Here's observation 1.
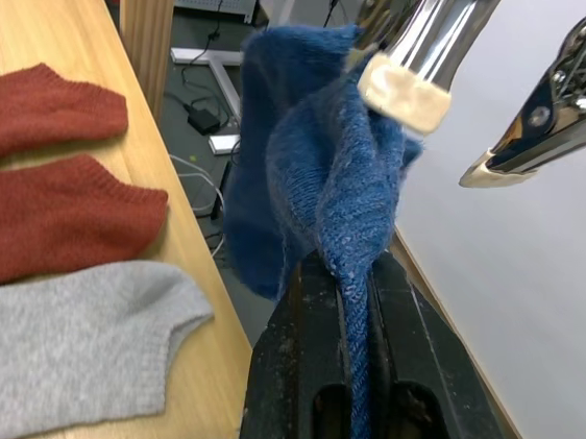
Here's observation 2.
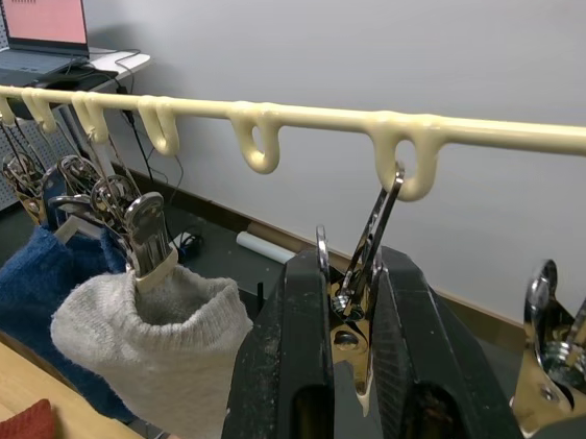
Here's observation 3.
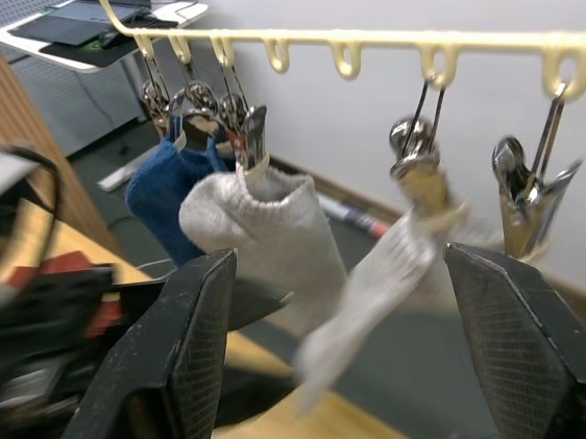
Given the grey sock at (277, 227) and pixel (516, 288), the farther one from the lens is the grey sock at (277, 227).
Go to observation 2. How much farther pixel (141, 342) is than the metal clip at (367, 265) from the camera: 6.0 cm.
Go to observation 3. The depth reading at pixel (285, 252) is 24.1 cm.
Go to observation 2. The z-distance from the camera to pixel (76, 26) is 99.1 cm.
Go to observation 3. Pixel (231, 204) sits 22.2 cm from the camera.
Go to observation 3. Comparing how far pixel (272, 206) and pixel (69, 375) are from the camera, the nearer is pixel (69, 375).
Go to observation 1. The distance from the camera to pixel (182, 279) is 25.3 cm.
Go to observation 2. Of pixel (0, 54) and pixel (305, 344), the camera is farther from pixel (0, 54).
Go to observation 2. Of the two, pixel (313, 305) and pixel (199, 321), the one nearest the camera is pixel (313, 305).
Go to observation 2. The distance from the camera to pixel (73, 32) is 100.1 cm.
